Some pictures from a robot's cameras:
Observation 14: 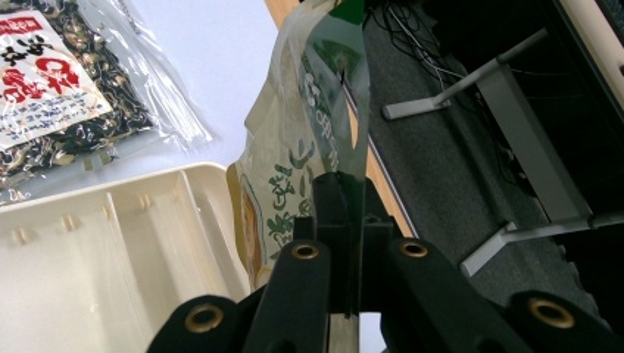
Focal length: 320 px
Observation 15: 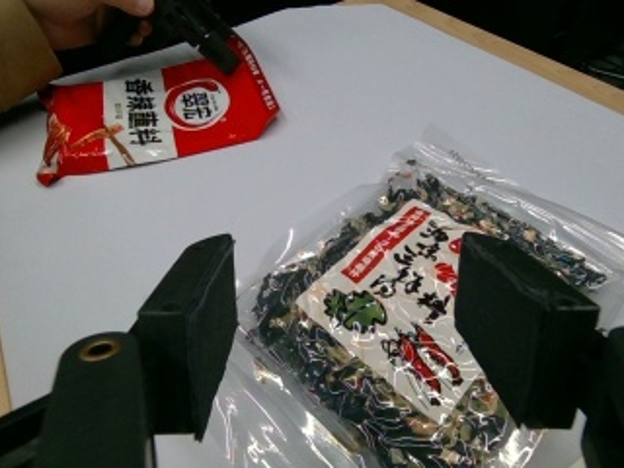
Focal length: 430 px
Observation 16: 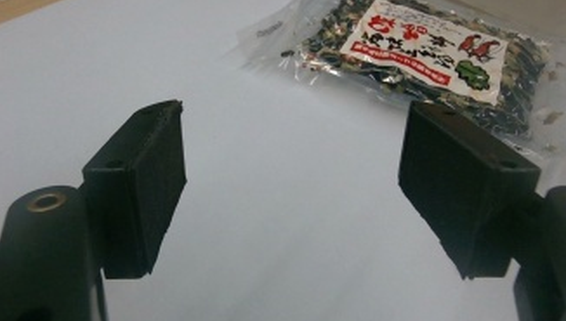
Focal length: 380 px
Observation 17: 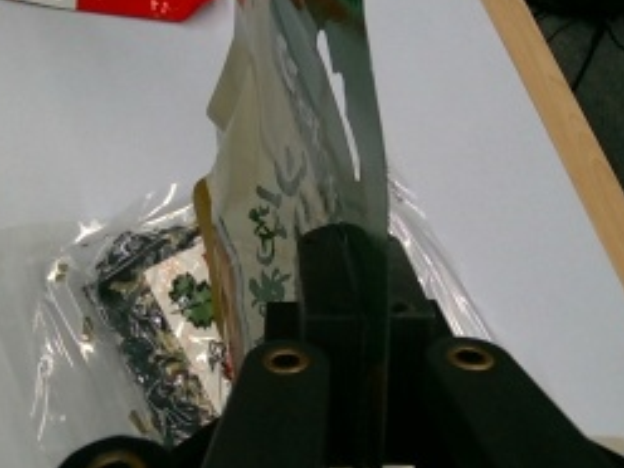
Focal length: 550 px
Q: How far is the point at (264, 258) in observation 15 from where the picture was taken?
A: The point at (264, 258) in observation 15 sits about 28.8 cm away.
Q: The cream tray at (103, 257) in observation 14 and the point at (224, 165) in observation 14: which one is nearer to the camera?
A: It's the cream tray at (103, 257) in observation 14.
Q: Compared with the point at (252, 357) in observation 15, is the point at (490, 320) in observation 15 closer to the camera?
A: yes
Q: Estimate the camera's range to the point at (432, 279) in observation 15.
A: I'd say 25.0 cm.
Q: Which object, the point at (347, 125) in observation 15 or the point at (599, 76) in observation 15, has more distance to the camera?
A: That's the point at (599, 76) in observation 15.
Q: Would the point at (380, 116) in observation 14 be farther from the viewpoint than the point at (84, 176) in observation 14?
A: yes
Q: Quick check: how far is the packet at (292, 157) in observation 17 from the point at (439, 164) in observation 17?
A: Straight line: 31.1 cm.
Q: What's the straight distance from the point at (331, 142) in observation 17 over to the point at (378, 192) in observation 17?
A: I get 1.7 cm.
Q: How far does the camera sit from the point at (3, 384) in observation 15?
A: Looks like 24.4 cm.
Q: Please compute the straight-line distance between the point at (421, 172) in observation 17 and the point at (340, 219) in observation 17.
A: ~32.0 cm
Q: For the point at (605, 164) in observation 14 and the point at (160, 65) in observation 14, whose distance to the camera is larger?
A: The point at (605, 164) in observation 14 is deeper.
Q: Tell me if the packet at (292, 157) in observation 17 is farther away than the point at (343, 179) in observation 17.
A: yes
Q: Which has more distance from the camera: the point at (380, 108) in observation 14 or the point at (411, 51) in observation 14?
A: Probably the point at (411, 51) in observation 14.
